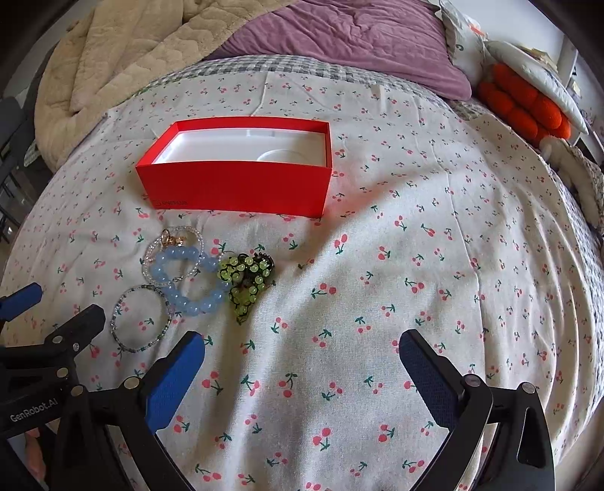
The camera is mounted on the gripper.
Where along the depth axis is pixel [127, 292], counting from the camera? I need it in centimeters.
16.2cm
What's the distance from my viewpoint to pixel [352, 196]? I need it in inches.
9.0in
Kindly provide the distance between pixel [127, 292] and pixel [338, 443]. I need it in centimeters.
20.8cm
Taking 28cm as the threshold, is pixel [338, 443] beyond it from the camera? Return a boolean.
False
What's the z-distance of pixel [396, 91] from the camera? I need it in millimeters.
328mm
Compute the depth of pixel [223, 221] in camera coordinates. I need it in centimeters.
20.0cm
